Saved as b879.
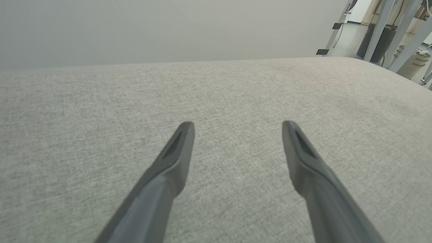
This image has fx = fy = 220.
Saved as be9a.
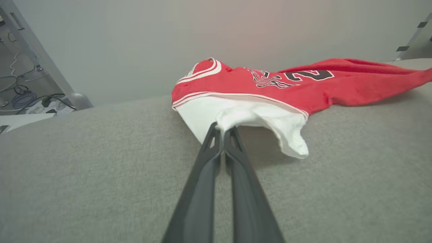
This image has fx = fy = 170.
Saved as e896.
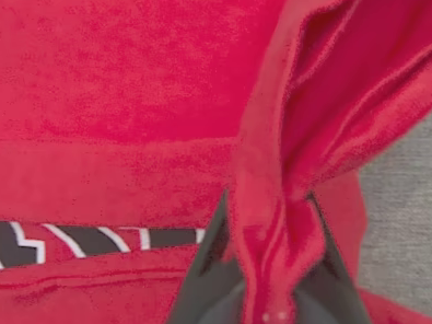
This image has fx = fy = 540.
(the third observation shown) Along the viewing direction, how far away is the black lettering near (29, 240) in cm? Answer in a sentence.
The range from the camera to the black lettering near (29, 240) is 18.8cm.
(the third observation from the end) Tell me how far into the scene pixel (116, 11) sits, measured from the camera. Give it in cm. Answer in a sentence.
Relative to the camera, pixel (116, 11) sits at a depth of 40.7cm.
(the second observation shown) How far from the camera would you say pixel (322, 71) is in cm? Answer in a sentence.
Relative to the camera, pixel (322, 71) sits at a depth of 26.8cm.
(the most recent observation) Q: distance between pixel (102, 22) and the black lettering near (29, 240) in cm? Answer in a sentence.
The real-world distance between pixel (102, 22) and the black lettering near (29, 240) is approximately 7.9cm.
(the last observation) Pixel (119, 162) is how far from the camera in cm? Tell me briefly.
In camera coordinates, pixel (119, 162) has a depth of 17.8cm.
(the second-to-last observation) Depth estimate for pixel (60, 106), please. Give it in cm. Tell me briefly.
The depth of pixel (60, 106) is 75.3cm.
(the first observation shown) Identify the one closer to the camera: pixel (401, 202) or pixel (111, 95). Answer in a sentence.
Between pixel (401, 202) and pixel (111, 95), the one more in the foreground is pixel (401, 202).
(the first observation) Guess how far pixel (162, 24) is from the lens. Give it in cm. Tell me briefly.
Pixel (162, 24) is at a depth of 45.8cm.
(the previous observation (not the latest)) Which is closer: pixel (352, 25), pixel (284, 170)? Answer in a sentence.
Between pixel (352, 25) and pixel (284, 170), the one closer to the camera is pixel (284, 170).
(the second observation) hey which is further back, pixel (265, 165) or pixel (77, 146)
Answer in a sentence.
In terms of distance to the camera, between pixel (265, 165) and pixel (77, 146) the larger belongs to pixel (77, 146).
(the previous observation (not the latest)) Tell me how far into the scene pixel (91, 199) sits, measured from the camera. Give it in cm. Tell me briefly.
The camera is separated from pixel (91, 199) by 14.8cm.
